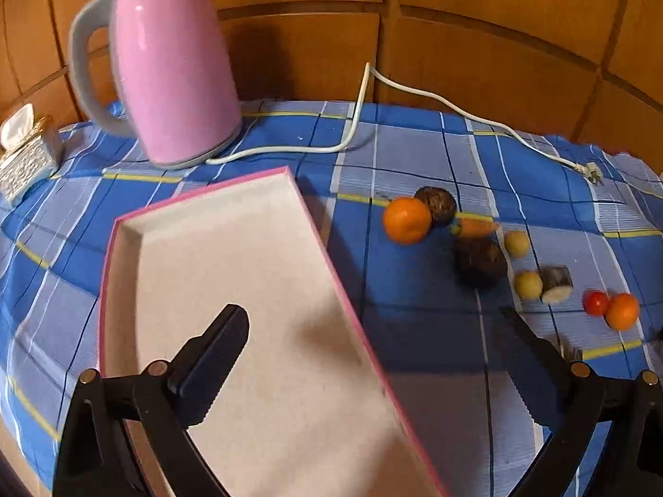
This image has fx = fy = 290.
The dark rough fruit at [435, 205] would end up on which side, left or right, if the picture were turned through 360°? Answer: right
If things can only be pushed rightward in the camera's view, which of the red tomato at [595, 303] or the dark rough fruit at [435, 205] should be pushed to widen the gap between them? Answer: the red tomato
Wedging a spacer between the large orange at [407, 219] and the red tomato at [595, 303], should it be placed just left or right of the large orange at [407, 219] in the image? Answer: right
